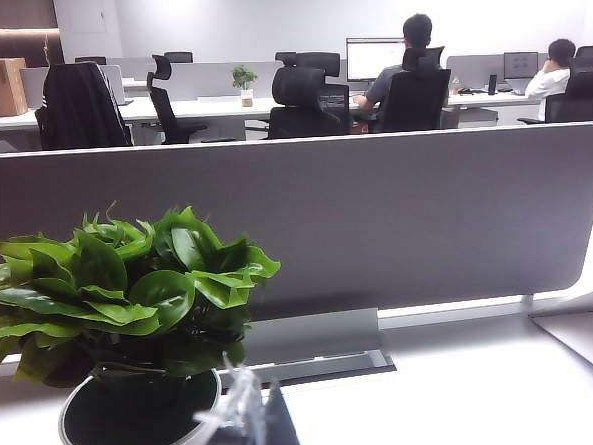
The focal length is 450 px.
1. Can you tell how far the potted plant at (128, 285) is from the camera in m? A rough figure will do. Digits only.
0.38
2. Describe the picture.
It shows an office with a potted plant on a white desk in front of a grey partition, and two people seated at desks with monitors in the background.
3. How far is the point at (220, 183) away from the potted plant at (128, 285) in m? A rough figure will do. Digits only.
0.33
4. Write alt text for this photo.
A leafy green potted plant sits on a white desk in an open office, with people working beyond a grey divider.
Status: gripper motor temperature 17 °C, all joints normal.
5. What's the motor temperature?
It's 17 °C.
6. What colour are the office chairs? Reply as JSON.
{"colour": "black"}
